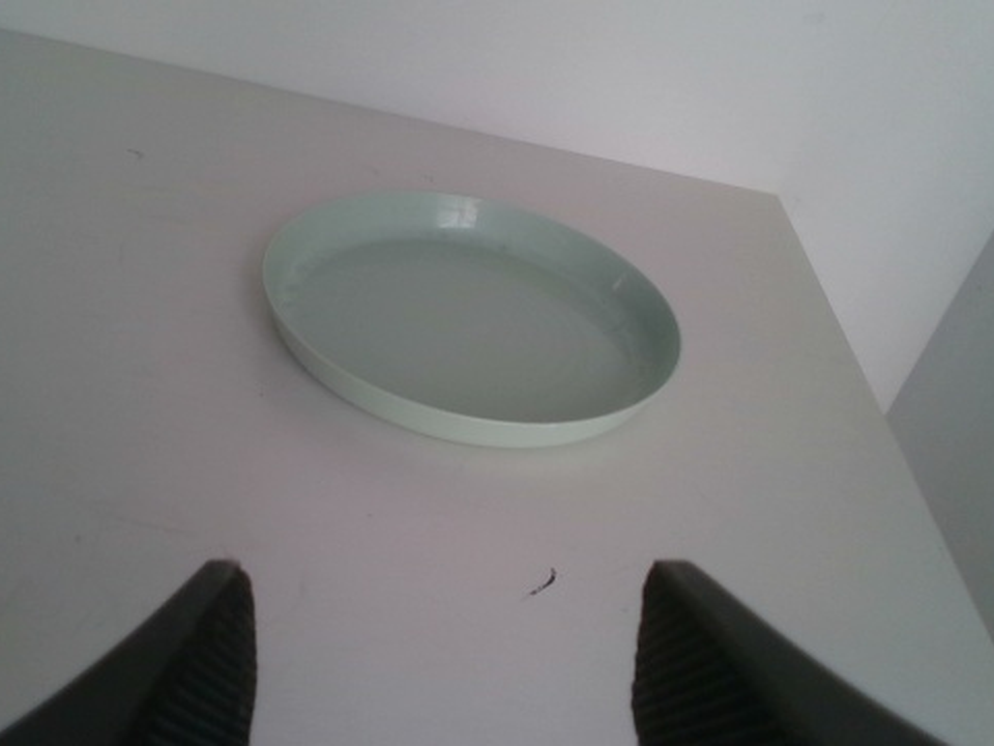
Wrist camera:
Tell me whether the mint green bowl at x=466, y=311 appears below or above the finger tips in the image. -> Above
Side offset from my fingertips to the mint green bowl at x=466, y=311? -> Right: 23 millimeters
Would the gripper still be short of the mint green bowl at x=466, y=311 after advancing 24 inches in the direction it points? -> No
